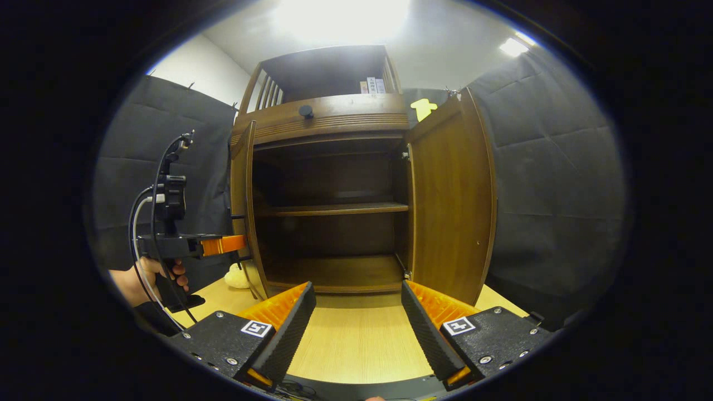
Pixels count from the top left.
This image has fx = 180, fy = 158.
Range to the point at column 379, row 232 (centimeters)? 82.9
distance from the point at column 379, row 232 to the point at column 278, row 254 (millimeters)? 502
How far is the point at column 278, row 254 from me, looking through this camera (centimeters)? 76.8
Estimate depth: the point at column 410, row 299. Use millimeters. 115
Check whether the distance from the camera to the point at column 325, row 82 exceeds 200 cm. No
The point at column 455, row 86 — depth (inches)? 39.6
